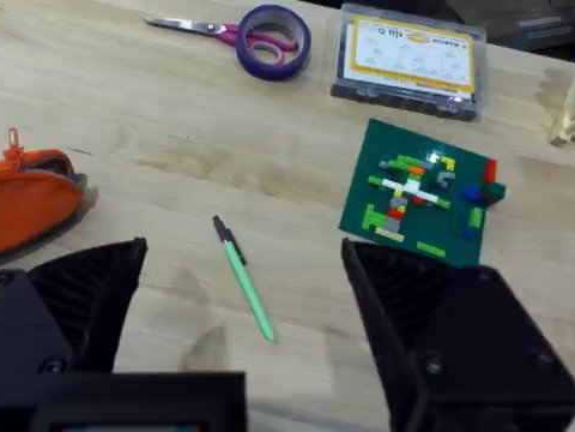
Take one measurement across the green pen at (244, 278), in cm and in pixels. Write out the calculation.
Real span ≈ 14.6 cm
Edge pixels: (217, 216), (272, 341)
Span in pixels = √((272 − 217)² + (341 − 216)²) = 137 px
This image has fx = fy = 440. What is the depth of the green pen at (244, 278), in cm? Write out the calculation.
Distance from the camera = focal length × real span / span in pixels = 440 × 14.6 / 137 = 46.9 cm
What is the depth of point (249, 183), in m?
0.515
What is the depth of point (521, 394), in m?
0.099
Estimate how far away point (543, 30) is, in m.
1.699
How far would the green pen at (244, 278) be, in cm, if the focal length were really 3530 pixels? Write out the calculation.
Distance from the camera = focal length × real span / span in pixels = 3530 × 14.6 / 137 = 376.2 cm
